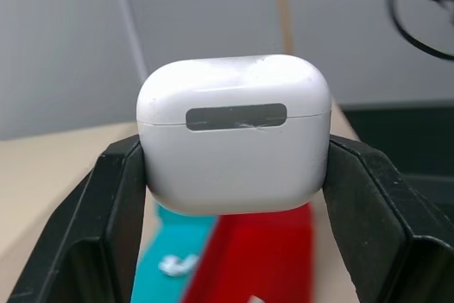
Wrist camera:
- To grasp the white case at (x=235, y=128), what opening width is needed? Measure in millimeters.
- I'd estimate 49 millimeters.
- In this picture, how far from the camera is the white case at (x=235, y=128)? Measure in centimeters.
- The depth is 8.5 centimeters.
